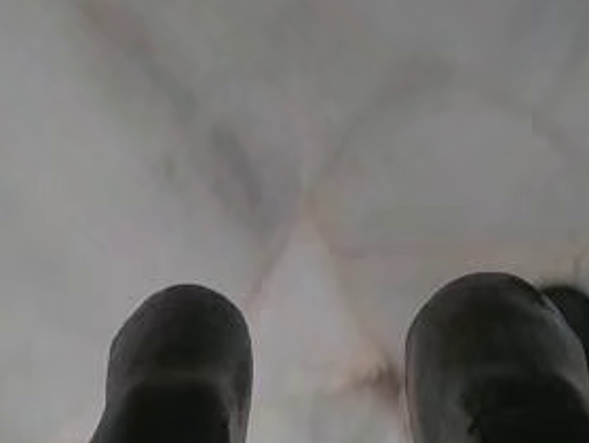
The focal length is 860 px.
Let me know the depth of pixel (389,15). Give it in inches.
Roughly 23.5 inches
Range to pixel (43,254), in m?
Roughly 0.634 meters
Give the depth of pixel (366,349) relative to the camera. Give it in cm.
Roughly 60.4 centimeters
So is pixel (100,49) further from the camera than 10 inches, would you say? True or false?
True
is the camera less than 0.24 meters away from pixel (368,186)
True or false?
False
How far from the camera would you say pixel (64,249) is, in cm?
Roughly 63.2 centimeters
